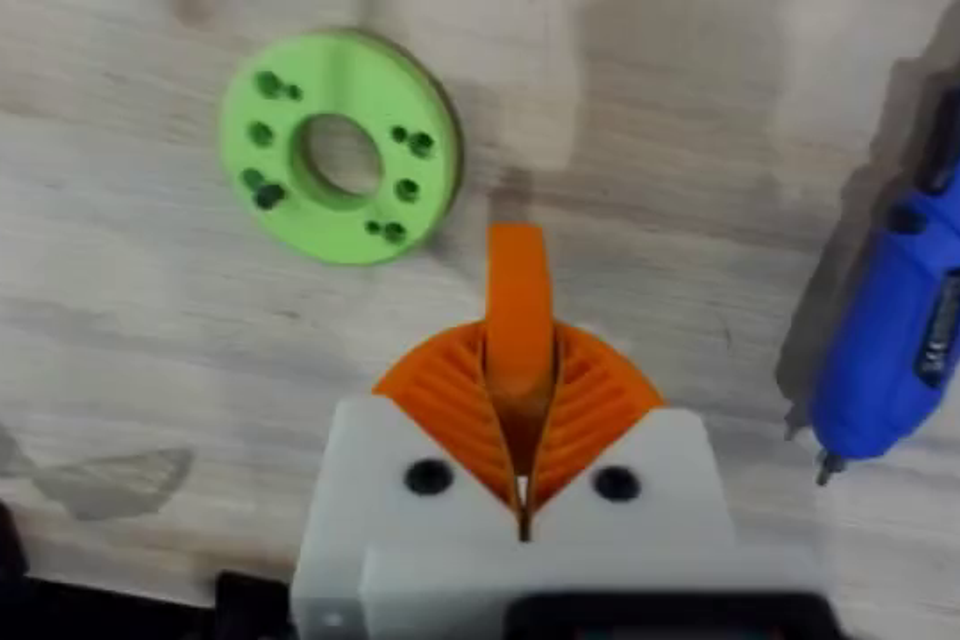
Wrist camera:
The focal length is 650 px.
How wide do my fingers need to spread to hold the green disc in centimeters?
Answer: About 8.8 cm.
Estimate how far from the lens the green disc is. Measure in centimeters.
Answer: Maybe 22.9 cm.
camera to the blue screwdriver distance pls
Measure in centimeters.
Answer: I'd say 22.2 cm.
